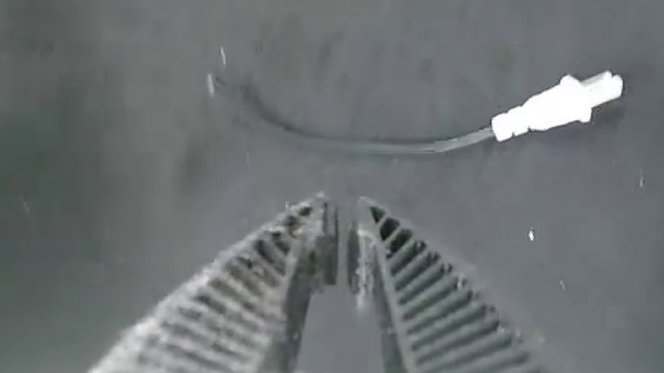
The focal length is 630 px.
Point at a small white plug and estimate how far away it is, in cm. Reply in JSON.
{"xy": [566, 102], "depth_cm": 26.7}
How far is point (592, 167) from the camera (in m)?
0.27
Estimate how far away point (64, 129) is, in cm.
26.5
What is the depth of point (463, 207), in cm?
27.1
